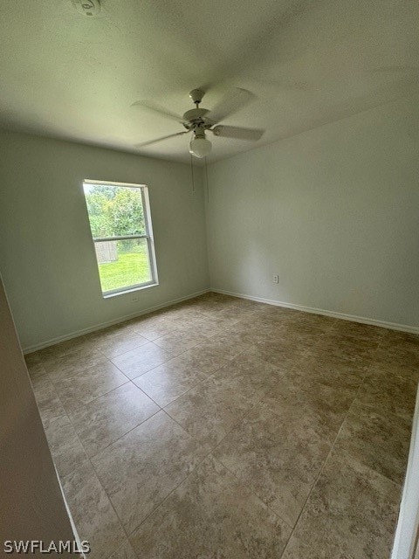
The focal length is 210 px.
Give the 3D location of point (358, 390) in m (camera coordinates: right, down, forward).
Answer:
(1.19, 0.89, 1.70)

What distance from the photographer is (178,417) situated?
1.57m

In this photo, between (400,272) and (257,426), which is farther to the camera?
(400,272)

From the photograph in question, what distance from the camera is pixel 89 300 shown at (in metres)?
3.03

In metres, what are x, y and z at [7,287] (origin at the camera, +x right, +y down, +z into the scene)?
(-2.31, 0.09, 2.43)

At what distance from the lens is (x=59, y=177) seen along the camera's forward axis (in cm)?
263

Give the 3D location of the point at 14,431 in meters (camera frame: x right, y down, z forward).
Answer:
(-0.62, 0.48, 0.68)

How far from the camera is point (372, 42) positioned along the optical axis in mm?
1416

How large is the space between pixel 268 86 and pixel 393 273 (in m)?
2.37

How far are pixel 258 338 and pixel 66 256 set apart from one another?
8.77ft

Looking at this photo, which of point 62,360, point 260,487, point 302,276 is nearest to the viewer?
point 260,487

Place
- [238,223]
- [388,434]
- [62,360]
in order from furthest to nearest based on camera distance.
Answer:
[238,223]
[62,360]
[388,434]

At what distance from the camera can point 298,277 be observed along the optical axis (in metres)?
3.25

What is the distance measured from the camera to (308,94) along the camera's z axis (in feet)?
6.41

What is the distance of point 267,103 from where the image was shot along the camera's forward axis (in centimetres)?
206

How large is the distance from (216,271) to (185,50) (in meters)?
3.33

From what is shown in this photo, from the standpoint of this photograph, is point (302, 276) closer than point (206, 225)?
Yes

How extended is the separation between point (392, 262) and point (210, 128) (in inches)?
97.0

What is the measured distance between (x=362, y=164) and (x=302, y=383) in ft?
8.23

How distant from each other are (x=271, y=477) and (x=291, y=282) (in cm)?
260

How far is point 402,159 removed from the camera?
2238 mm

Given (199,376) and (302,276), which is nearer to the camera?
(199,376)

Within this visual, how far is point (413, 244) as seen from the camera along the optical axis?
2.31m
